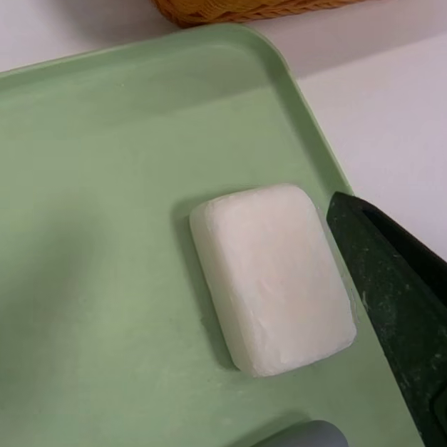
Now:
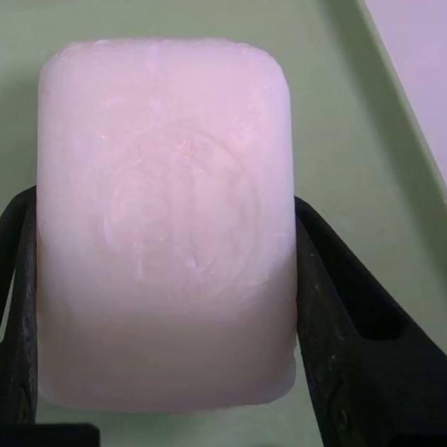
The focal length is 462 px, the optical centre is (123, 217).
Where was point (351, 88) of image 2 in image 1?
[314, 173]
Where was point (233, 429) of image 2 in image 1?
[269, 396]
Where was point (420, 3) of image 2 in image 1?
[346, 123]
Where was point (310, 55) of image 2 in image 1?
[288, 153]
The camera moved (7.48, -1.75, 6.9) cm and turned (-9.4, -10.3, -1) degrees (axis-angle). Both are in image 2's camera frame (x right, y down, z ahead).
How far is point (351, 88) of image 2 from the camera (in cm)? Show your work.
Same point in image 1: (314, 173)
Lens distortion: small
Without the rotation = (314, 173) rotated by (9.4, 10.3, 1) degrees = (430, 90)
Disparity in x = 430 - 351 = 79 px
Pixels from centre = 430 - 123 = 307 px
Depth = (focal length · move right - pixels from centre · move ahead) / disparity = (462 · 7.48 - 307 · 6.9) / 79 = (3455.76 - 2118.3) / 79 = 1337.46 / 79 = 16.9 cm
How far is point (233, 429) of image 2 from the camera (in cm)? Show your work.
Same point in image 1: (269, 396)
Lens distortion: small
Without the rotation = (269, 396) rotated by (9.4, 10.3, 1) degrees = (354, 326)
Disparity in x = 354 - 233 = 121 px
Pixels from centre = 354 - 123 = 231 px
Depth = (focal length · move right - pixels from centre · move ahead) / disparity = (462 · 7.48 - 231 · 6.9) / 121 = (3455.76 - 1593.9) / 121 = 1861.86 / 121 = 15.4 cm
